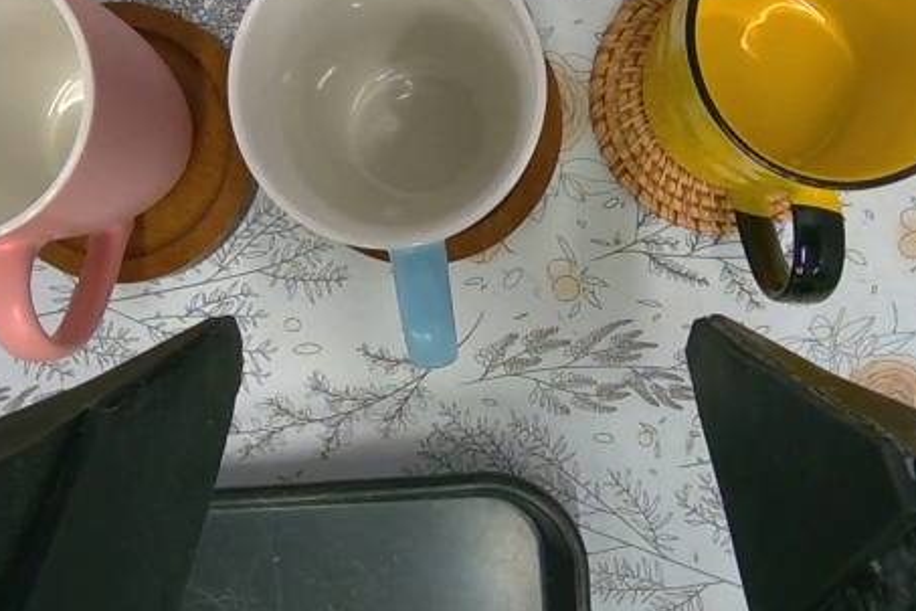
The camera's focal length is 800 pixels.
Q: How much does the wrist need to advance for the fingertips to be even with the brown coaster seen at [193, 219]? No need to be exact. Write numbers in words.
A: Five inches
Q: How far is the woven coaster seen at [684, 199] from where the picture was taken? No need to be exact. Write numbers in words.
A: Twelve inches
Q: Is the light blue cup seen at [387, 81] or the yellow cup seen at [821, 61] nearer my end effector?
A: The light blue cup
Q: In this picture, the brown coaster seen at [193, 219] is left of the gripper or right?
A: Left
